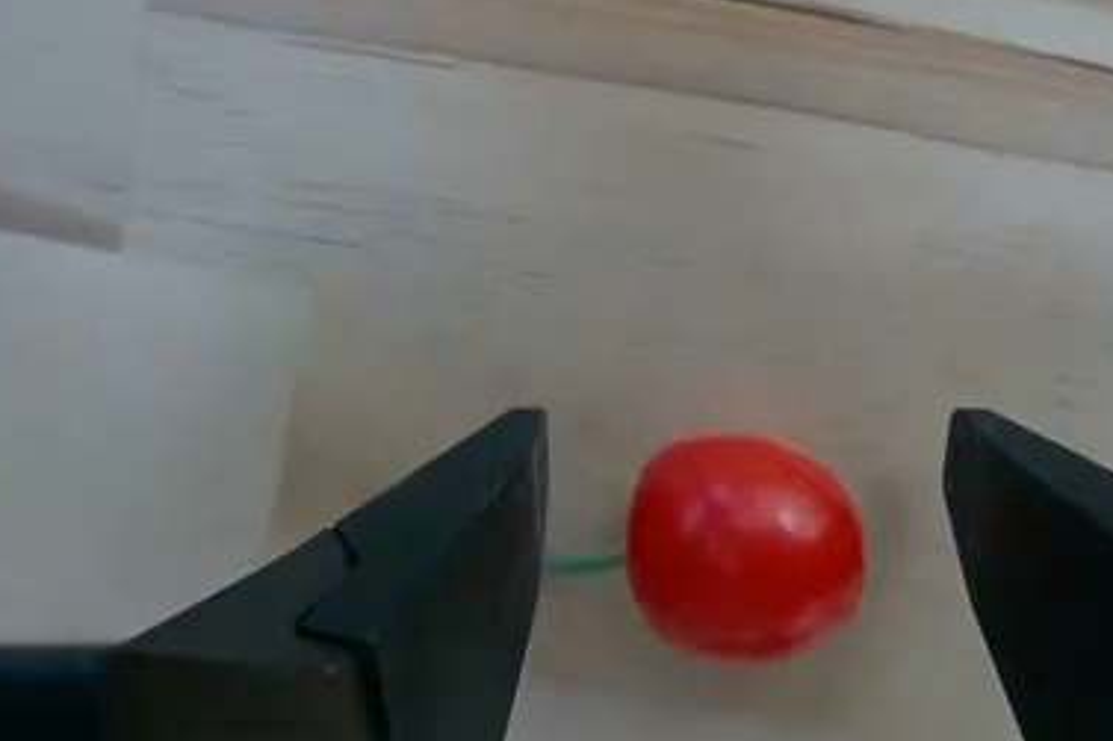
### What width must the gripper clear to close on the small red round fruit?
2.6 centimetres

### Give me the range from the camera to the small red round fruit.
10.2 centimetres

